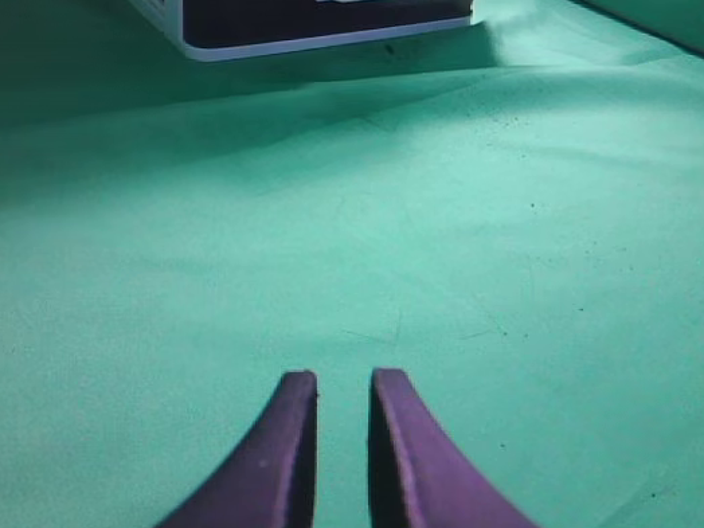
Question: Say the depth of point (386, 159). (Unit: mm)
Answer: 486 mm.

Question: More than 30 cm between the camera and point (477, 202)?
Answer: Yep.

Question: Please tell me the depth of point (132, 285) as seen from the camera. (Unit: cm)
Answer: 35.0 cm.

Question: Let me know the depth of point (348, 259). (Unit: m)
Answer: 0.396 m.

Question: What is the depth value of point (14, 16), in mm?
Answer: 554 mm.

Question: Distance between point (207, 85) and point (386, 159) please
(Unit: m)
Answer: 0.162 m.

